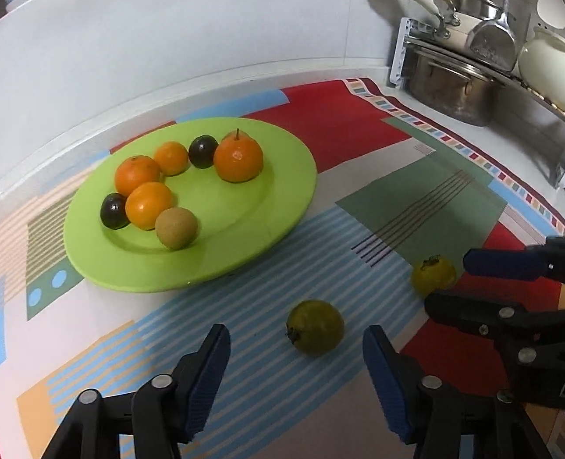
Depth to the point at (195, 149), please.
Maybe 22.4 centimetres.
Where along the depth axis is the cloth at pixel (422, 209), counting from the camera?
20.9 centimetres from the camera.
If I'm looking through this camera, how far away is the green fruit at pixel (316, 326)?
About 11.7 centimetres.
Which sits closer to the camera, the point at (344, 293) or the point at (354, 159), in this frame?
Closer: the point at (344, 293)
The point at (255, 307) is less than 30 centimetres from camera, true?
yes
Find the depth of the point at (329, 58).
Roughly 39.2 centimetres.
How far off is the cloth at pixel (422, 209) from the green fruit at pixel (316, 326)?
The distance is about 15.4 centimetres.
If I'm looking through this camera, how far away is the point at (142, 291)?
Around 13.4 centimetres.
